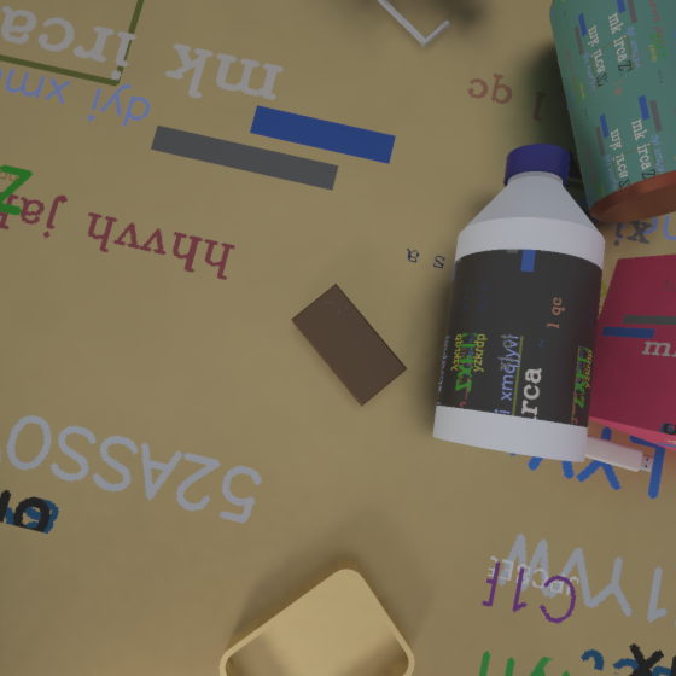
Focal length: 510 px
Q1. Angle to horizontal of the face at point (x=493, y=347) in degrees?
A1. roughly 35°

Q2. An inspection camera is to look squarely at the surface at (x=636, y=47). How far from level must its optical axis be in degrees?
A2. roughly 60°

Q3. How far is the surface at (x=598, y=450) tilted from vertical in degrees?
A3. roughly 88°

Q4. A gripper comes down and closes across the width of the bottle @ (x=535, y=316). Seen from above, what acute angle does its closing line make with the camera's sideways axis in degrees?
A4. roughly 9°

